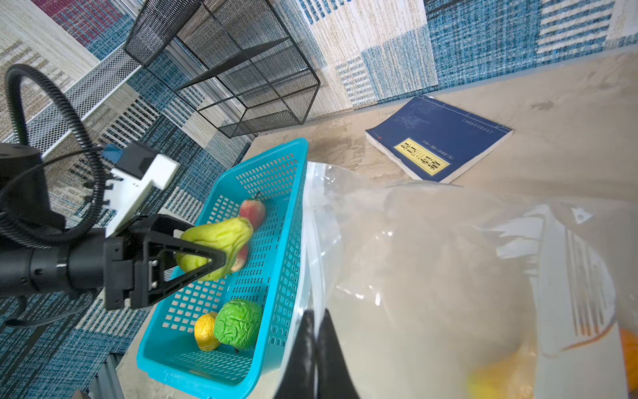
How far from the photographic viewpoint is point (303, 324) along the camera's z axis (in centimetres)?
8.2

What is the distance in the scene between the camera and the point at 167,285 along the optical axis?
22.7 cm

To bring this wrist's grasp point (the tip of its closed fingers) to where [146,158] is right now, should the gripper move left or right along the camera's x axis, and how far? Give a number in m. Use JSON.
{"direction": "left", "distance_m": 0.170}

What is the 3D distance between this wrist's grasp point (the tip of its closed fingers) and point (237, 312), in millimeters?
285

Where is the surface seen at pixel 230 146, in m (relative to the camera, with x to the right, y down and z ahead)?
(-0.311, -0.169, 0.816)

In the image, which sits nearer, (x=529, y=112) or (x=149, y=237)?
(x=149, y=237)

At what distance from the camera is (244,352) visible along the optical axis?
14.14 inches

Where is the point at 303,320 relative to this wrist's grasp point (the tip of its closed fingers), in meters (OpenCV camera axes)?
(-0.004, -0.007, -0.010)

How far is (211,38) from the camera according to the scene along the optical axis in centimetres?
57.9

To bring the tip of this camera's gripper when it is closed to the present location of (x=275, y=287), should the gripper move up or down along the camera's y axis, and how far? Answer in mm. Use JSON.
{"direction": "down", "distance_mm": 47}

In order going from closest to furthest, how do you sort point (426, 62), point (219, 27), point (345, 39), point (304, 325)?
point (304, 325)
point (426, 62)
point (345, 39)
point (219, 27)

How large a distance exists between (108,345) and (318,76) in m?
0.845

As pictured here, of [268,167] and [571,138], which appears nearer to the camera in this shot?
[571,138]

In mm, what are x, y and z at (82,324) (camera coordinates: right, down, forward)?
(-572, 293, 548)

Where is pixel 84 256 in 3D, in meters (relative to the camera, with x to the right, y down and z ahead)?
(-0.217, 0.052, 0.210)

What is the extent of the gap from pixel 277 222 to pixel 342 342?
286mm

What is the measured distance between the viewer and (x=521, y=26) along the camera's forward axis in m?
0.337

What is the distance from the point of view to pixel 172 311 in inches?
15.28

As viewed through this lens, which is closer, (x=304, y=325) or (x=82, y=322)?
(x=304, y=325)

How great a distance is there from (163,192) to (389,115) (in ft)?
2.140

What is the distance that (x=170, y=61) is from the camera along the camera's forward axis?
2.189ft

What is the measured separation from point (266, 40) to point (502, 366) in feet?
2.094

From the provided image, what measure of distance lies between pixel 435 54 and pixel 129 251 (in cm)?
53.4

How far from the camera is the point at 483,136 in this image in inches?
12.48

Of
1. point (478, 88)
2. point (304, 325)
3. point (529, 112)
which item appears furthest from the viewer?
point (478, 88)

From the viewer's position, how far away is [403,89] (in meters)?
0.490

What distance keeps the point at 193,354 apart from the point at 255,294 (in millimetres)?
122
